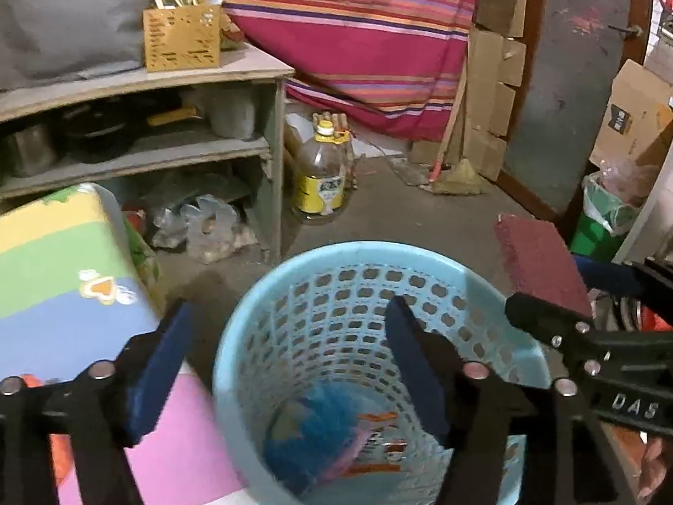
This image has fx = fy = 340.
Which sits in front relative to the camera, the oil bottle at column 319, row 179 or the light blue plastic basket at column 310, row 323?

the light blue plastic basket

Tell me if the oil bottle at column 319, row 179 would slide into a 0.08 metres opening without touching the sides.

no

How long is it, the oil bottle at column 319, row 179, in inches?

about 13.4 inches

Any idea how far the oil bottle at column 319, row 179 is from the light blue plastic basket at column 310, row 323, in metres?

about 0.758 metres

